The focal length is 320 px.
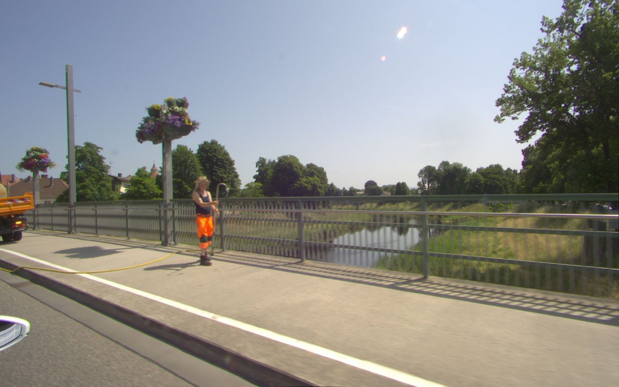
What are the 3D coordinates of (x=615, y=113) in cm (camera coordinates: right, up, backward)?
(2299, 621, -2378)

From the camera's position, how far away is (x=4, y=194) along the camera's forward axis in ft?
35.6

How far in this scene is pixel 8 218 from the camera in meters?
11.1

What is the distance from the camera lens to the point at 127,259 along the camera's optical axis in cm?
720

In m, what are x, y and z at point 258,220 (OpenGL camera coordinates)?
(-1.17, -0.46, -7.16)

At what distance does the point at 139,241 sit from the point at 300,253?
6.36m

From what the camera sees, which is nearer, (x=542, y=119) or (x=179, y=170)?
(x=542, y=119)

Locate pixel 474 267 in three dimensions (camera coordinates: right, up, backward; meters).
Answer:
(15.45, -6.12, -29.71)

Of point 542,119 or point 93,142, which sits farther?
point 93,142

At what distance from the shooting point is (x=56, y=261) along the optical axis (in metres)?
7.18

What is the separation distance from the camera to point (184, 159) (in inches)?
2596

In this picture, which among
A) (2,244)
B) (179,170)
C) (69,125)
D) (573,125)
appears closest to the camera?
(2,244)

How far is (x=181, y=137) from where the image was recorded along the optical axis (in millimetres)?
9067

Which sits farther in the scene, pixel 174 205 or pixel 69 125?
pixel 69 125

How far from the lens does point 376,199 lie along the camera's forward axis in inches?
217

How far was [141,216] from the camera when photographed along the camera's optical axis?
10.3 m

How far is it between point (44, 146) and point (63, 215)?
4.70 m

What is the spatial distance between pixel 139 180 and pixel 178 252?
60076 mm

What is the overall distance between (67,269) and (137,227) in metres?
4.16

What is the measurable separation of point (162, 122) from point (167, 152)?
0.97 m

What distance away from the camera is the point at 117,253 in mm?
8076

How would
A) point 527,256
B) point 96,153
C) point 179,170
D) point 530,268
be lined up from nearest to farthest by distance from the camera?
point 530,268
point 527,256
point 96,153
point 179,170

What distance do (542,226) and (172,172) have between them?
5586 cm
